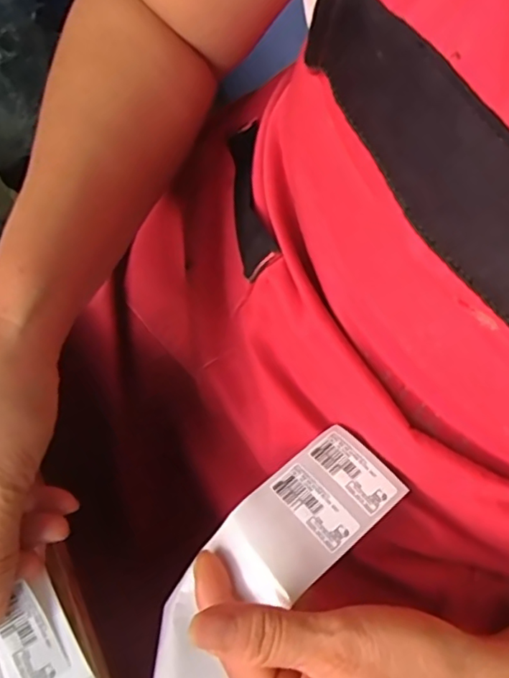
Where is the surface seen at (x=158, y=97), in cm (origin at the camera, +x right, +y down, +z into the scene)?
(-5.1, -12.8, 29.8)

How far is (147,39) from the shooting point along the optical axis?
0.288 meters

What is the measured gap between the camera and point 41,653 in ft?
0.785

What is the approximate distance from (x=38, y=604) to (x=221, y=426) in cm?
14.0

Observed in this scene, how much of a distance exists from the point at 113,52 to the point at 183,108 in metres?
0.047

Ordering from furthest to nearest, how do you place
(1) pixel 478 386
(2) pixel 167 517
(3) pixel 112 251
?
(2) pixel 167 517
(3) pixel 112 251
(1) pixel 478 386

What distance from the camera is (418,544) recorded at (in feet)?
0.936

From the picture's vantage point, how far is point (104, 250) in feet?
0.925

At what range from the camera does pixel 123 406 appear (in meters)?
0.408

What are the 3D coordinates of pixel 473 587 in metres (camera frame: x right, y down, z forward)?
(0.115, 0.130, 0.281)

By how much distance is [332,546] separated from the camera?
0.250 meters

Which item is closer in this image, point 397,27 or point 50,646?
point 397,27

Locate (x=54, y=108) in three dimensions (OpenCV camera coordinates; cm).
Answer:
(-10.1, -11.7, 28.7)

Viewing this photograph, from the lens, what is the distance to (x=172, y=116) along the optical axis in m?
0.312

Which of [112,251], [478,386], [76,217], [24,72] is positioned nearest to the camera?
[478,386]

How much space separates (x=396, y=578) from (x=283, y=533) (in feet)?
0.250

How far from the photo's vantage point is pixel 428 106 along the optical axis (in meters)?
0.173

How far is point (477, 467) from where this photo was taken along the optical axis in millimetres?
248

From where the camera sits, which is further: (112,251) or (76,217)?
(112,251)

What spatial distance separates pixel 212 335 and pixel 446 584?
191mm

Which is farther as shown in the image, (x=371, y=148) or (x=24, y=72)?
(x=24, y=72)

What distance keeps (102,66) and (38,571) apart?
24.5 cm
